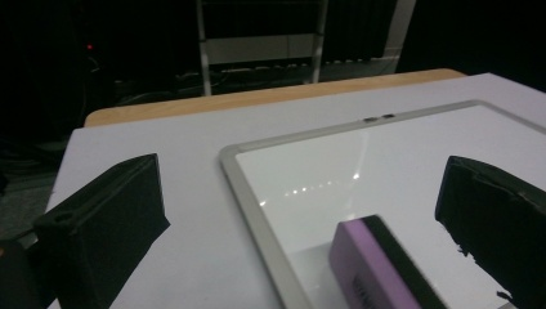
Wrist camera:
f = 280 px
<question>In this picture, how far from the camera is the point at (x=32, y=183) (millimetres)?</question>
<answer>About 1193 millimetres from the camera.</answer>
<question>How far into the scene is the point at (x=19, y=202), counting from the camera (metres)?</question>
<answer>I'd estimate 1.107 metres.</answer>
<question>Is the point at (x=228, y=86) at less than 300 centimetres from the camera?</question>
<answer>Yes.</answer>
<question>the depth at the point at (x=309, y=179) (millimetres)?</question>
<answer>Maybe 290 millimetres.</answer>
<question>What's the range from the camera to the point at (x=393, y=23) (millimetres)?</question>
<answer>2557 millimetres or so.</answer>
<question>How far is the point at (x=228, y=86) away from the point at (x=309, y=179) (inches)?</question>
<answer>71.7 inches</answer>
